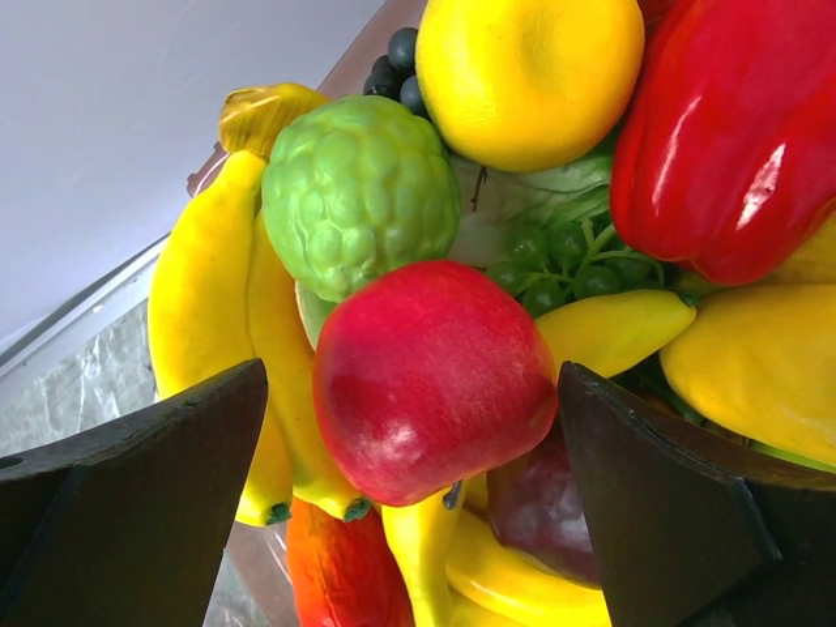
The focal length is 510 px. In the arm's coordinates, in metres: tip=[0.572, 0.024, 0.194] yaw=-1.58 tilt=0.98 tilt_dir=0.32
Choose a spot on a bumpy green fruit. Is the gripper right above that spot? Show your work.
Bumpy green fruit: at (361, 203)
Going straight down, the gripper lands at: (409, 374)
Gap right in the image ≈ -0.019 m
Gap up in the image ≈ 0.053 m
Image right, in the arm's axes = (cos(yaw), sin(yaw)) = (cos(-1.58), sin(-1.58)) = (-0.009, -1.000)
Image up, in the arm's axes = (-sin(yaw), cos(yaw)) = (1.000, -0.009)
Move = gap right × image right + gap up × image up = -0.019 × (-0.009, -1.000) + 0.053 × (1.000, -0.009) = (0.053, 0.019) m
Goal = tip + move = (0.572, 0.024) + (0.053, 0.019) = (0.625, 0.043) m
Distance to move = √(0.053² + 0.019²) = 0.056 m
Lined up (within 0.02 m)? 0.056 ≥ 0.02, so no
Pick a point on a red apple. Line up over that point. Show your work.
Red apple: at (436, 378)
Going straight down, the gripper lands at: (409, 374)
Gap right in the image ≈ 0.012 m
Gap up in the image ≈ 0.000 m
Image right, in the arm's axes = (cos(yaw), sin(yaw)) = (cos(-1.58), sin(-1.58)) = (-0.009, -1.000)
Image up, in the arm's axes = (-sin(yaw), cos(yaw)) = (1.000, -0.009)
Move = gap right × image right + gap up × image up = 0.012 × (-0.009, -1.000) + 0.000 × (1.000, -0.009) = (0.000, -0.012) m
Goal = tip + move = (0.572, 0.024) + (0.000, -0.012) = (0.572, 0.012) m
Distance to move = √(0.000² + (-0.012)²) = 0.012 m
Lined up to begin with (within 0.02 m)? 0.012 < 0.02, so yes
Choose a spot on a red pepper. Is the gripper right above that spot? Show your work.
Red pepper: at (724, 169)
Going straight down, the gripper lands at: (409, 374)
Gap right in the image ≈ 0.082 m
Gap up in the image ≈ 0.058 m
Image right, in the arm's axes = (cos(yaw), sin(yaw)) = (cos(-1.58), sin(-1.58)) = (-0.009, -1.000)
Image up, in the arm's axes = (-sin(yaw), cos(yaw)) = (1.000, -0.009)
Move = gap right × image right + gap up × image up = 0.082 × (-0.009, -1.000) + 0.058 × (1.000, -0.009) = (0.057, -0.083) m
Goal = tip + move = (0.572, 0.024) + (0.057, -0.083) = (0.629, -0.059) m
Distance to move = √(0.057² + (-0.083)²) = 0.101 m
Lined up (within 0.02 m)? 0.101 ≥ 0.02, so no
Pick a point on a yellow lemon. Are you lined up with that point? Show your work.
Yellow lemon: at (527, 81)
Going straight down, the gripper lands at: (409, 374)
Gap right in the image ≈ 0.030 m
Gap up in the image ≈ 0.088 m
Image right, in the arm's axes = (cos(yaw), sin(yaw)) = (cos(-1.58), sin(-1.58)) = (-0.009, -1.000)
Image up, in the arm's axes = (-sin(yaw), cos(yaw)) = (1.000, -0.009)
Move = gap right × image right + gap up × image up = 0.030 × (-0.009, -1.000) + 0.088 × (1.000, -0.009) = (0.088, -0.031) m
Goal = tip + move = (0.572, 0.024) + (0.088, -0.031) = (0.660, -0.007) m
Distance to move = √(0.088² + (-0.031)²) = 0.093 m
Lined up (within 0.02 m)? 0.093 ≥ 0.02, so no
